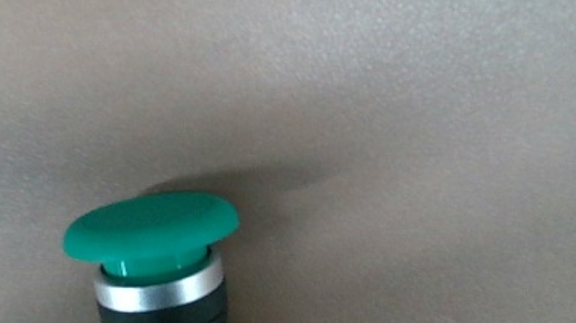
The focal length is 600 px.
Judging from the image, the green-capped button is about 39 mm long.
